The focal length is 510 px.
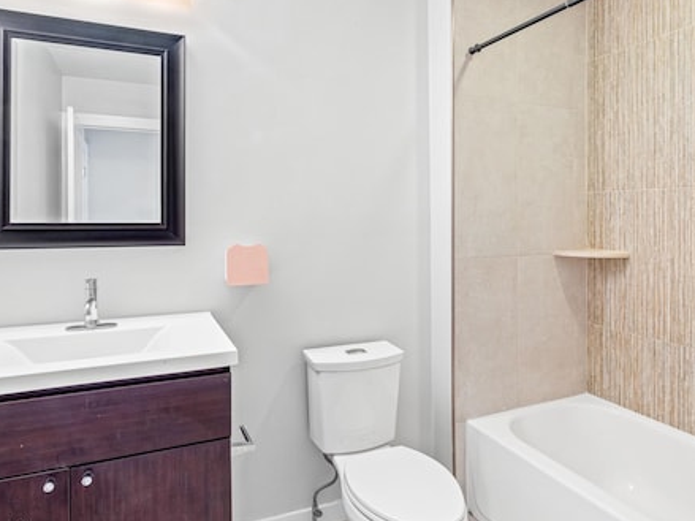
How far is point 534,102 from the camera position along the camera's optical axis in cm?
232

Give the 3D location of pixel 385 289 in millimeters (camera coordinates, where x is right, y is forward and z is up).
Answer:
(166, 2237, -118)

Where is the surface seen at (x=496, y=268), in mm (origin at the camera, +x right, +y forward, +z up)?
(665, 2286, -30)

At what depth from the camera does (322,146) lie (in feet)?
6.77

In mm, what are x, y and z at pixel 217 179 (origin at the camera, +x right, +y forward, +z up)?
(-490, 1911, 309)

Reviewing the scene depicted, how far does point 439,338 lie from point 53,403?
60.3 inches

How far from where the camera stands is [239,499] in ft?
6.75

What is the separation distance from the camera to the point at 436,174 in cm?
225

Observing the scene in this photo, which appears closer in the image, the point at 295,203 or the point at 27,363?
the point at 27,363

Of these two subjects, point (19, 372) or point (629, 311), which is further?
point (629, 311)

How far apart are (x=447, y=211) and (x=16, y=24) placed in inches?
67.4

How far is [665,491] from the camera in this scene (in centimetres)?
211

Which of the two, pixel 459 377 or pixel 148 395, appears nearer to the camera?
pixel 148 395

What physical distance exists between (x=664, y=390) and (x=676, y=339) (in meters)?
0.23

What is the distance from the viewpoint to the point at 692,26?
1974 mm

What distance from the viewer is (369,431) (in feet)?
6.62

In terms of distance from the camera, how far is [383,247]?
2218 mm

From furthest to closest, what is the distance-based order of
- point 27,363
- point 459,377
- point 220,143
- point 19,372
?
point 459,377, point 220,143, point 27,363, point 19,372

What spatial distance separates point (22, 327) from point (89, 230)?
368mm

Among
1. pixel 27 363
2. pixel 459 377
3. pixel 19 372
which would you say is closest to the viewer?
pixel 19 372

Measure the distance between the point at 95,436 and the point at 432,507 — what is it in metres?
0.94

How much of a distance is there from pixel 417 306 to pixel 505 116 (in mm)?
945

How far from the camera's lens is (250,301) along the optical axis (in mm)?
2002
